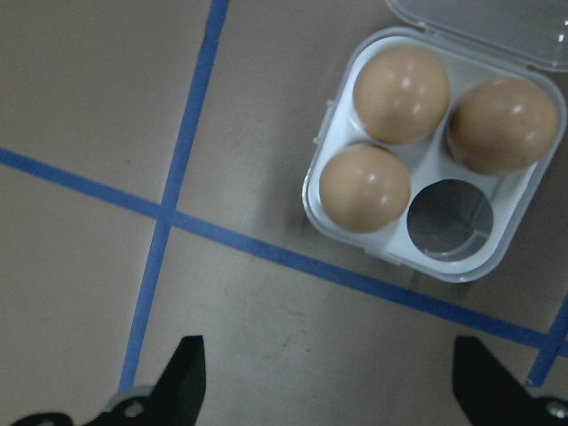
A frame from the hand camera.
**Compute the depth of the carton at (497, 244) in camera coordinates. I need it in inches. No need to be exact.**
9 inches

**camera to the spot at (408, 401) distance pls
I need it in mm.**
254 millimeters

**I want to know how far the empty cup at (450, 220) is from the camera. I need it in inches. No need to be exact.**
9 inches

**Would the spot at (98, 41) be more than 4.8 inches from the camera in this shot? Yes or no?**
Yes

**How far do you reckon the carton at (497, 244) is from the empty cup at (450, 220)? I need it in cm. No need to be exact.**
3 centimeters

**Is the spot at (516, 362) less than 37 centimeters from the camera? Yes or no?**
Yes

